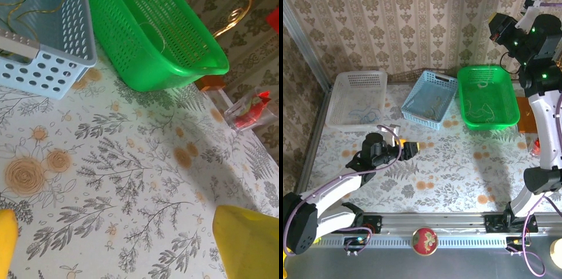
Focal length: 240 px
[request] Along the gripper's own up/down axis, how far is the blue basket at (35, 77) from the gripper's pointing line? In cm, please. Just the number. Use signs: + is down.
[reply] -1.0
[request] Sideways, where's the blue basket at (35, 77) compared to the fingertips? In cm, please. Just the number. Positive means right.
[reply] -8.7
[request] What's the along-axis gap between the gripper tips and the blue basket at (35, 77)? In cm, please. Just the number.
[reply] 20.0
